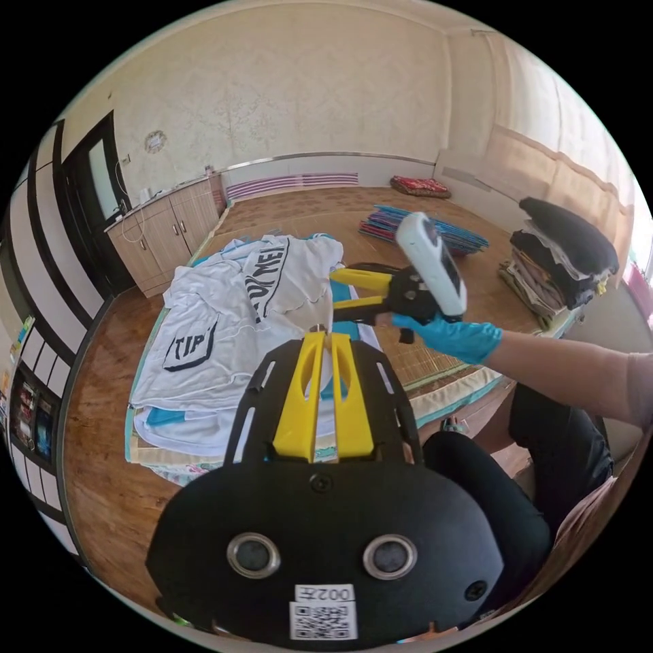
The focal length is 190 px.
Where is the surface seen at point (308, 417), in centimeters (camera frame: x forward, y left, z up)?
(7.1, 0.8, -3.4)

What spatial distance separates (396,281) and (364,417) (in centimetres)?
17.0

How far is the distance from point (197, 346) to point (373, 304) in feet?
1.241

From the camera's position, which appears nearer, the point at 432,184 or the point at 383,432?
the point at 383,432

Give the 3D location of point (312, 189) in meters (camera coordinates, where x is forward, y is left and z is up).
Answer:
(1.503, 0.153, 1.318)

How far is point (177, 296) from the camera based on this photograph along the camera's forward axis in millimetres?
467

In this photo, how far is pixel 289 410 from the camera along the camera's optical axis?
0.073 m

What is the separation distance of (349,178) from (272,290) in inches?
68.45

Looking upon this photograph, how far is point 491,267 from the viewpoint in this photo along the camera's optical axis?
59.2cm

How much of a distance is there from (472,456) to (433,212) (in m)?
1.421

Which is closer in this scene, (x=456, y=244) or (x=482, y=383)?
(x=482, y=383)

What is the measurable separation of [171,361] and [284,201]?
1.364 m

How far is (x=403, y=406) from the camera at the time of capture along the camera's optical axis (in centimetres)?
7.4

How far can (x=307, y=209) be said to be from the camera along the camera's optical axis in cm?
103.8

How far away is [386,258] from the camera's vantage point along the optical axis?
0.587m

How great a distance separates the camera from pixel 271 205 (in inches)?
46.15

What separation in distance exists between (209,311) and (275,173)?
1650mm

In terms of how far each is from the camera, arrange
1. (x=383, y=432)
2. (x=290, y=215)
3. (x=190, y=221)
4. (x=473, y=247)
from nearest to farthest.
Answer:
(x=383, y=432), (x=473, y=247), (x=290, y=215), (x=190, y=221)

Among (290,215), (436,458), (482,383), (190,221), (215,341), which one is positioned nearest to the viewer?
(436,458)

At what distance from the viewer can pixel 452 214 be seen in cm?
108.6

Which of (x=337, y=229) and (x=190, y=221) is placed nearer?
(x=337, y=229)

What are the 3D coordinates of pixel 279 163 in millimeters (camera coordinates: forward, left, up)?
(1287, 436, 1487)

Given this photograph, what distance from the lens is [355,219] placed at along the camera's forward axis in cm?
85.9
